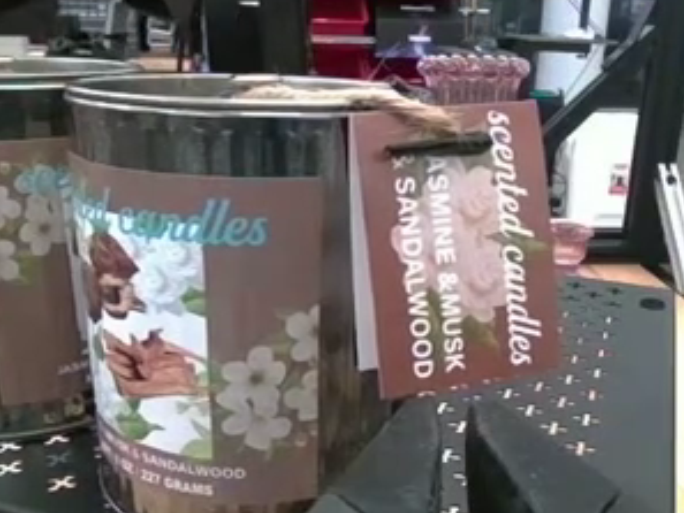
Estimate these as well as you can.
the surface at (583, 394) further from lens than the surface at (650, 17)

no

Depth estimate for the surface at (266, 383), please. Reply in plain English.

The surface at (266, 383) lies at roughly 14.0 cm from the camera.

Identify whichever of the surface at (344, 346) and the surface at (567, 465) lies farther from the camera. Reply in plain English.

Given the surface at (344, 346) and the surface at (567, 465), the farther one from the lens is the surface at (344, 346).

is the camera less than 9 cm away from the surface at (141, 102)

no

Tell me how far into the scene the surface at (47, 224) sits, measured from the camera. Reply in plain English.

The scene depth at the surface at (47, 224) is 18.6 cm.

